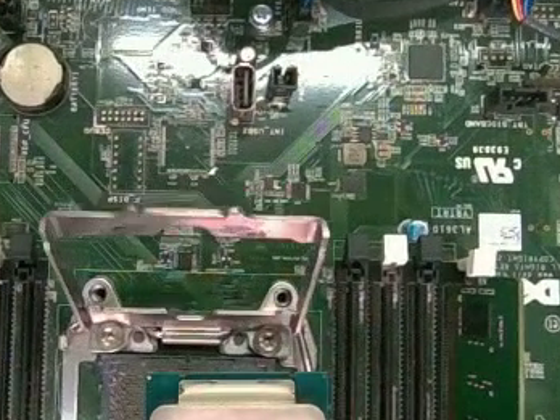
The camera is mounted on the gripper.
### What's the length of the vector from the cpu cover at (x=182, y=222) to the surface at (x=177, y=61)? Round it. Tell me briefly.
~5 centimetres

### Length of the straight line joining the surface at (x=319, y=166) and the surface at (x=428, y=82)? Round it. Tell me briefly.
Close to 4 centimetres.

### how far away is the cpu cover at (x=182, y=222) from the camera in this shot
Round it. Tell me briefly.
Roughly 19 centimetres.

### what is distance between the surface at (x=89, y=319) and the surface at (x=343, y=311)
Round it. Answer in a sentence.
My estimate is 8 centimetres.

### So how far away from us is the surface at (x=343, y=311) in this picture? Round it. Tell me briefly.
19 centimetres.

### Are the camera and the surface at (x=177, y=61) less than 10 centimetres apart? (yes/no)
no

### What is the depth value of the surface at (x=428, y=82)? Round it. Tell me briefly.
Maybe 21 centimetres.

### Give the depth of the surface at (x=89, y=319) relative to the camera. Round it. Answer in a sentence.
I'd estimate 19 centimetres.

